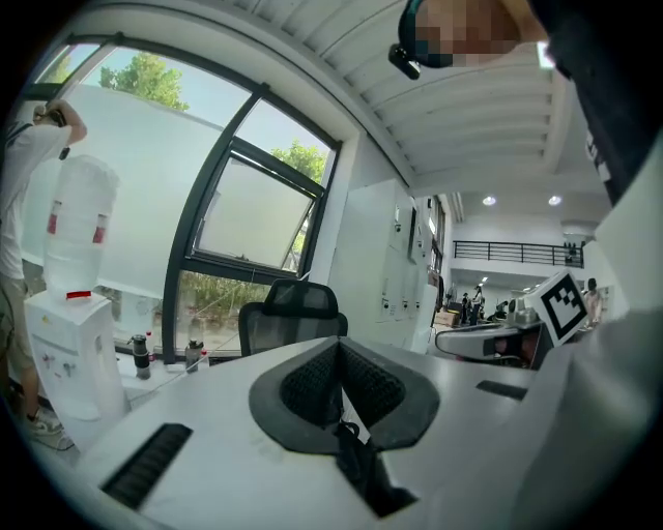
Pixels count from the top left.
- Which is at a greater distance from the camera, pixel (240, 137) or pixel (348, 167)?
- Looks like pixel (348, 167).
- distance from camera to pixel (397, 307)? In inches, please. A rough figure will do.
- Around 39in.
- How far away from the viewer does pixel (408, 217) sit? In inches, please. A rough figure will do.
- 41in, roughly.
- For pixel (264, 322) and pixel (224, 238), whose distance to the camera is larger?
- Pixel (224, 238), by depth.
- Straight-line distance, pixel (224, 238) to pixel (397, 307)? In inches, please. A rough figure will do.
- Roughly 54in.
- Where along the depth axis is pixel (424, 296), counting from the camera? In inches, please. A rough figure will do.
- 56in, roughly.
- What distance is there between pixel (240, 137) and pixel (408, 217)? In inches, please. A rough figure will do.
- Roughly 55in in a straight line.
